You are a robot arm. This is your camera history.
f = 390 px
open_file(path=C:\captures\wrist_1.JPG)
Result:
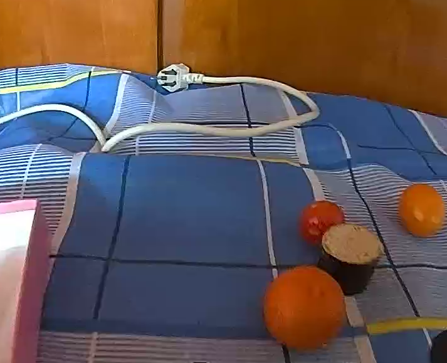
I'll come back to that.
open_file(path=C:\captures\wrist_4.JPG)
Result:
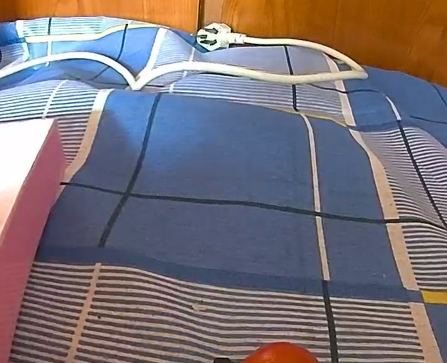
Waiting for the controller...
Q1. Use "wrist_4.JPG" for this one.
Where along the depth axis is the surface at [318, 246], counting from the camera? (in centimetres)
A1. 16.5 cm

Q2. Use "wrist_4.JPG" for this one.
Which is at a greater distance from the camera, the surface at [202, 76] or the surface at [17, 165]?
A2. The surface at [202, 76]

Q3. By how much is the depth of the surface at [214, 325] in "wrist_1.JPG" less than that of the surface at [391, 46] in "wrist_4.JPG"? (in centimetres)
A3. 21.7 cm

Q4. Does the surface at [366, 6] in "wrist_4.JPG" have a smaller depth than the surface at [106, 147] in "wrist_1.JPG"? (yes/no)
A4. No

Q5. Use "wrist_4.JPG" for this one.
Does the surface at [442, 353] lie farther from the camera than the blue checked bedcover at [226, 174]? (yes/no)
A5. No

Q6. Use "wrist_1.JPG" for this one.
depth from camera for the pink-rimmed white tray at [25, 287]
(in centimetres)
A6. 15.0 cm

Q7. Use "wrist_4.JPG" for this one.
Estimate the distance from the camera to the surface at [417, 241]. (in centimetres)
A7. 17.3 cm

